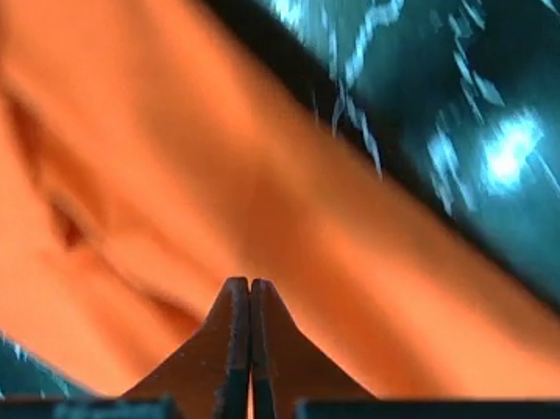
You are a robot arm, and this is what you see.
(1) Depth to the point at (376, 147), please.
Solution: About 0.149 m.
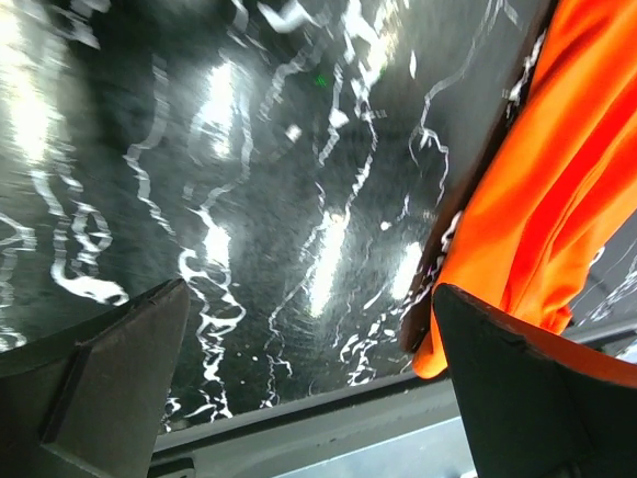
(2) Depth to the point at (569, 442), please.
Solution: About 0.071 m.
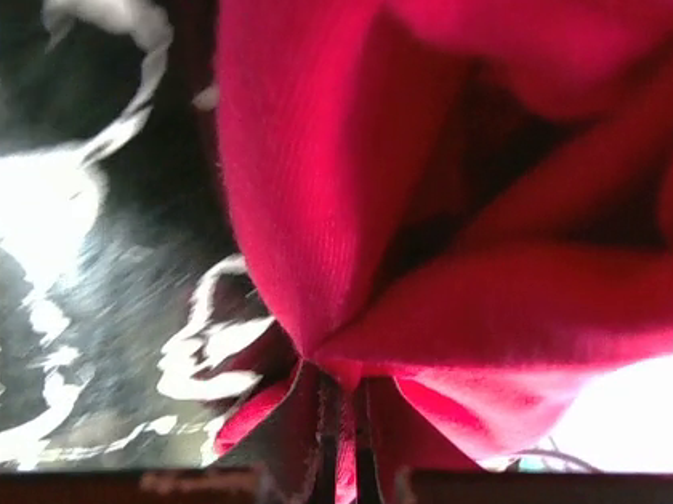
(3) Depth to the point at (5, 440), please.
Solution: About 0.123 m.
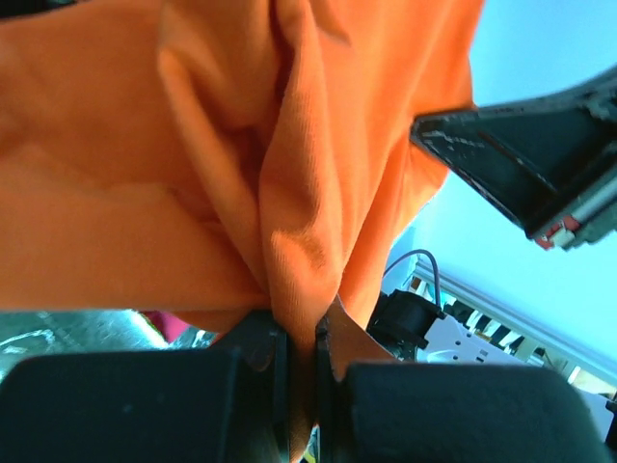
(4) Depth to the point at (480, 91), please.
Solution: About 0.565 m.
